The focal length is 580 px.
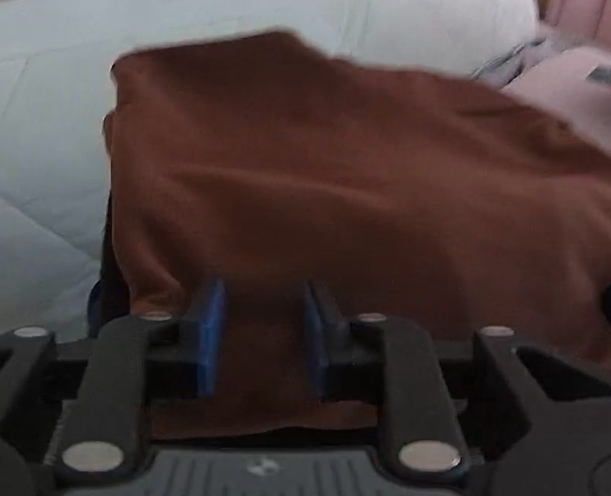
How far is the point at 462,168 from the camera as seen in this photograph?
0.257 metres

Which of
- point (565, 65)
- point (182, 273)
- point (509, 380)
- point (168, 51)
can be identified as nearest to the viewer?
point (509, 380)

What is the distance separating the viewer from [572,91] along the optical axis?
1.941ft

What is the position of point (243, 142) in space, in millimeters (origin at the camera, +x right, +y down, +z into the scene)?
(-27, -46, 249)

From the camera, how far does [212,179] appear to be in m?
0.214

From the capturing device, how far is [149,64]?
27.7 centimetres

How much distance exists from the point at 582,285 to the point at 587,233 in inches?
0.93

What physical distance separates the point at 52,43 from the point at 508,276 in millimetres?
365

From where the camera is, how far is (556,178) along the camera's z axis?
26.2 centimetres

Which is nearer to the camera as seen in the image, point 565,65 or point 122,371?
point 122,371

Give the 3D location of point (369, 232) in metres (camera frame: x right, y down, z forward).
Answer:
(0.023, -0.005, 0.204)

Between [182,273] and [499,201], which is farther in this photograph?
[499,201]

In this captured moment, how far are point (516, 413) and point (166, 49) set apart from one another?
26.6cm

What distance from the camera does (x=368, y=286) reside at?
19.8 centimetres

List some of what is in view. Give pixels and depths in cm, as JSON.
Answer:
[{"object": "brown garment", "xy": [355, 189], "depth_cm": 21.9}]

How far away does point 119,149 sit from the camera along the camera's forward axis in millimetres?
227

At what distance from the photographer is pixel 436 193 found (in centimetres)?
22.5

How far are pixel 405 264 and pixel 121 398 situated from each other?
14.0 centimetres
